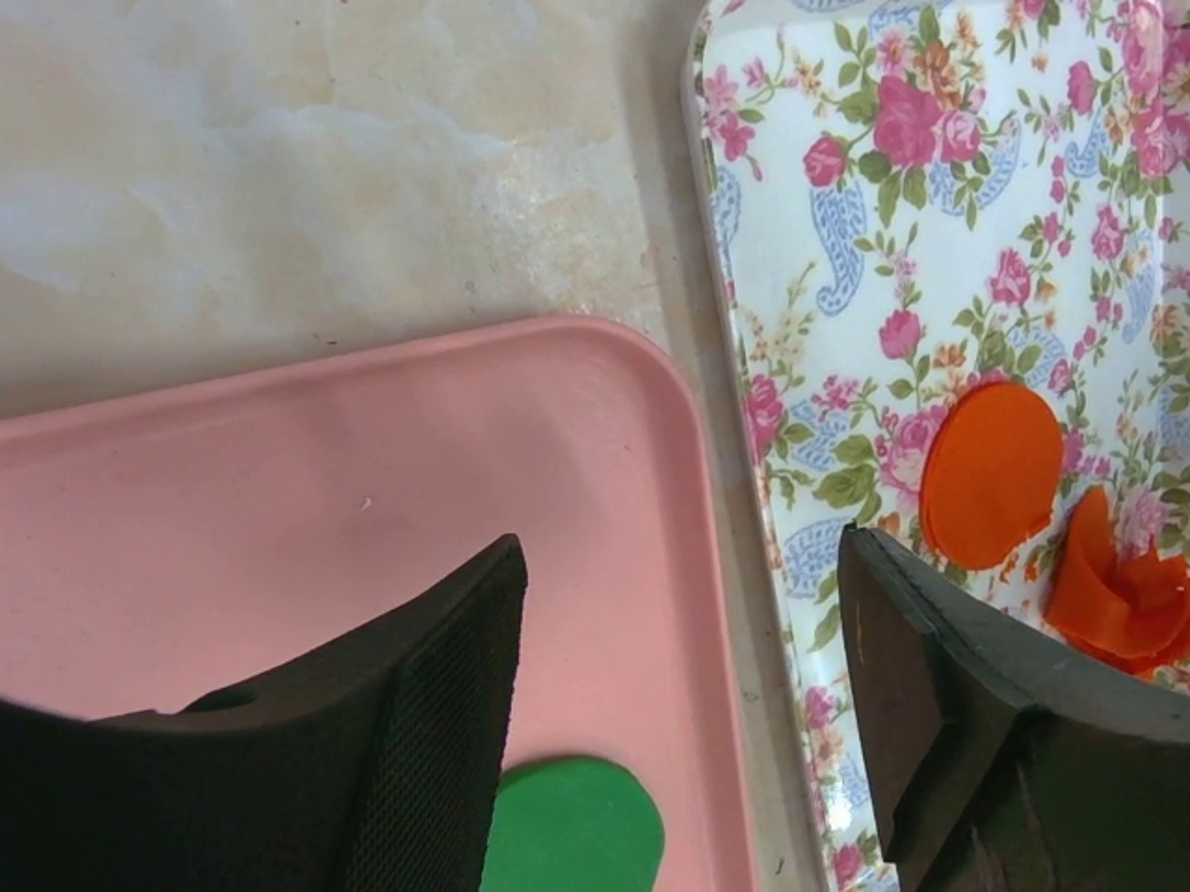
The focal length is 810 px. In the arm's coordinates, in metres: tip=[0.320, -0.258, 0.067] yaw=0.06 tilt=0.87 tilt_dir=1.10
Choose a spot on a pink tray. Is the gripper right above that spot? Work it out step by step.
Pink tray: at (157, 537)
Going straight down, the gripper lands at: (589, 502)
Offset right in the image ≈ -0.086 m
Offset up in the image ≈ 0.002 m
Image right, in the arm's axes = (cos(yaw), sin(yaw)) = (cos(0.06), sin(0.06)) = (0.998, 0.060)
Image up, in the arm's axes = (-sin(yaw), cos(yaw)) = (-0.060, 0.998)
Move = offset right · image right + offset up · image up = -0.086 · (0.998, 0.060) + 0.002 · (-0.060, 0.998) = (-0.086, -0.003) m
Target = tip + move = (0.320, -0.258) + (-0.086, -0.003) = (0.234, -0.261) m
Distance to move = √((-0.086)² + (-0.003)²) = 0.086 m
Lined up (within 0.02 m)? 0.086 ≥ 0.02, so no
